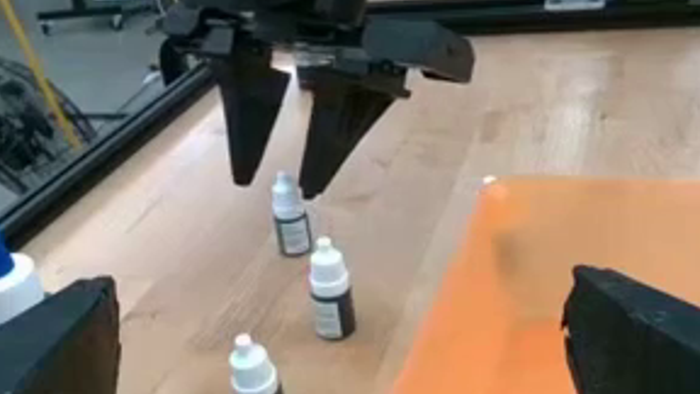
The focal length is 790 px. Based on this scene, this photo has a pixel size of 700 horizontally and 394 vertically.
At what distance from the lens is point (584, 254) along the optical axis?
0.358 meters

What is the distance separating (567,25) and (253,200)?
36.8 centimetres

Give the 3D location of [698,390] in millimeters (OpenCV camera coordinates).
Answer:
(34, 19, 83)

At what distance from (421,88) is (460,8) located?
174mm

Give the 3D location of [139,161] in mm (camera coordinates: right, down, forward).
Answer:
(-160, -27, 583)

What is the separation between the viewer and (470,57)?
0.393 meters

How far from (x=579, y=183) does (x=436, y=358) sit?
110 millimetres

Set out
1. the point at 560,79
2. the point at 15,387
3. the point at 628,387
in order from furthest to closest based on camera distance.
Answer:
the point at 560,79, the point at 628,387, the point at 15,387

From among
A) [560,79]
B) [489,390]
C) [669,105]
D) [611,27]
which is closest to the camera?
[489,390]

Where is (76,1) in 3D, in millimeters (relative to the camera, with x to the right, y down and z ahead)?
(-1582, -1131, 4360)

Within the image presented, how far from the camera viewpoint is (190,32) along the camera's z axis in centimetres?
43.3

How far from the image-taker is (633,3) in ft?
2.313

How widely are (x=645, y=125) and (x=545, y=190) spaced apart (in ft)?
0.705

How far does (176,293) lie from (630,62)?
1.325 ft

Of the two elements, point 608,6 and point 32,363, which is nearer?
point 32,363

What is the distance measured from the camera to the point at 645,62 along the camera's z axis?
62.4cm

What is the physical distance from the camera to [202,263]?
0.444 metres

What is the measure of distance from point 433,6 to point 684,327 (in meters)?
0.740

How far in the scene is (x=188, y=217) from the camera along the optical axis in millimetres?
494

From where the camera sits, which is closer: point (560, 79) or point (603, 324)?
point (603, 324)

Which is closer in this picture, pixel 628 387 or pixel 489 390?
pixel 628 387

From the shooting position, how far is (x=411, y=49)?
0.357 m

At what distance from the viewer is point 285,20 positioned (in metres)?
0.380
